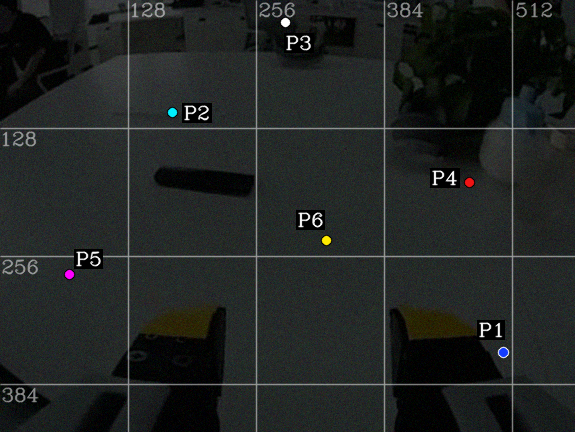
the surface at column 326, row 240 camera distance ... 14.9 in
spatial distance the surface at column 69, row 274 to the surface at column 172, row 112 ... 17.8 in
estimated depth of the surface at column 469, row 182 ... 18.1 in
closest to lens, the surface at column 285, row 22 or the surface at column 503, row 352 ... the surface at column 503, row 352
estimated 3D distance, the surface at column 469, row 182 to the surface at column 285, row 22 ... 86.8 in
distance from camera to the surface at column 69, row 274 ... 12.7 in
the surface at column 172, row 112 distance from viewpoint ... 25.9 in
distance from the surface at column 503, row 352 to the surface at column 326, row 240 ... 9.3 in
